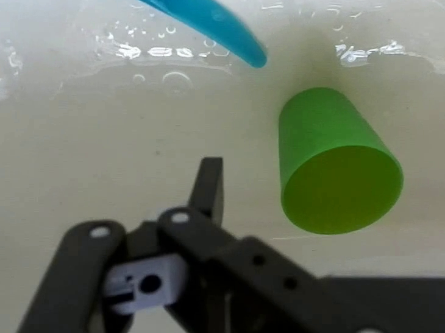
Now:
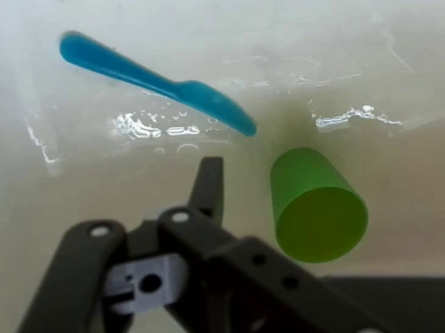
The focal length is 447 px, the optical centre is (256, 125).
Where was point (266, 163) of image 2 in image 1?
[274, 103]
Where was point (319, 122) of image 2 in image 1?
[346, 54]
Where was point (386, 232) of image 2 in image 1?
[406, 194]
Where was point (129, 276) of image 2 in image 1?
on the gripper
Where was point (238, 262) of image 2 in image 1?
on the gripper
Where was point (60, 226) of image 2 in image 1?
[11, 162]
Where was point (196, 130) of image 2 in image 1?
[188, 53]
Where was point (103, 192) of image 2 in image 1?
[66, 125]
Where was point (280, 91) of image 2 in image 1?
[302, 10]
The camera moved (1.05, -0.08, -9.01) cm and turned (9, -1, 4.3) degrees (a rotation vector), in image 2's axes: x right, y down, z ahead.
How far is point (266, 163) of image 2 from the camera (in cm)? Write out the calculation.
Match in image 1: (274, 103)
Lens distortion: small
Corrected for the turn = (274, 103) rotated by (-9, 1, -4.3) degrees = (283, 172)
Disparity in x = 283 - 266 = 17 px
Pixels from centre = 283 - 256 = 27 px
Depth = (focal length * move right - pixels from centre * move ahead) / disparity = (447 * 1.05 - 27 * (-9.01)) / 17 = (469.35 - (-243.27)) / 17 = 712.62 / 17 = 41.9 cm
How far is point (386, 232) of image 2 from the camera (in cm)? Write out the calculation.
Match in image 1: (406, 194)
Lens distortion: small
Corrected for the turn = (406, 194) rotated by (-9, 1, -4.3) degrees = (428, 256)
Disparity in x = 428 - 386 = 42 px
Pixels from centre = 428 - 256 = 172 px
Depth = (focal length * move right - pixels from centre * move ahead) / disparity = (447 * 1.05 - 172 * (-9.01)) / 42 = (469.35 - (-1549.72)) / 42 = 2019.07 / 42 = 48.1 cm
